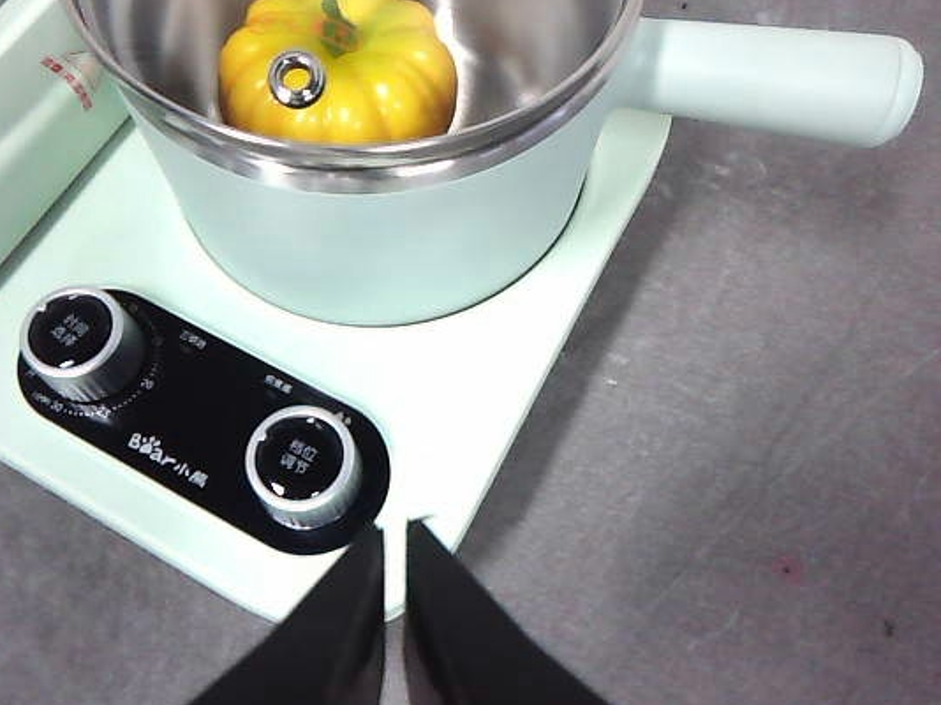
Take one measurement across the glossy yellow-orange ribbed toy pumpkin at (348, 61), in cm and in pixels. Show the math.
Actual size: about 7.6 cm
Opposite edges: (219, 61), (453, 61)
Apparent size = 453 - 219 = 234 px
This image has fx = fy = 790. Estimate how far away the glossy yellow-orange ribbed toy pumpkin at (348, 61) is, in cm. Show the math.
Depth = focal length * actual size / apparent size = 790 * 7.6 / 234 = 25.7 cm
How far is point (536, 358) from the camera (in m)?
0.266
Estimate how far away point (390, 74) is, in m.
0.247
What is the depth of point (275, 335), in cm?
27.3
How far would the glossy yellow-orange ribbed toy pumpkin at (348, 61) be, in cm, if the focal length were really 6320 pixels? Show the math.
Depth = focal length * actual size / apparent size = 6320 * 7.6 / 234 = 205.3 cm
